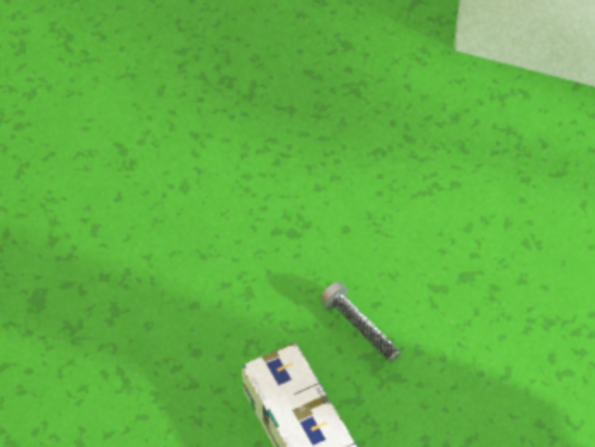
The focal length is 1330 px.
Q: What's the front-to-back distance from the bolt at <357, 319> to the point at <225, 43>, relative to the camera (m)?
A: 0.190
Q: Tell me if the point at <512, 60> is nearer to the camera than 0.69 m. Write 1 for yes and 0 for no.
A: 0
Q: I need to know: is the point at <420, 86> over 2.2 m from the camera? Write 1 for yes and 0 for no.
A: 0
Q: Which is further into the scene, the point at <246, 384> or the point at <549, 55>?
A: point at <549, 55>
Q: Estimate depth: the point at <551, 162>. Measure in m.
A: 1.109
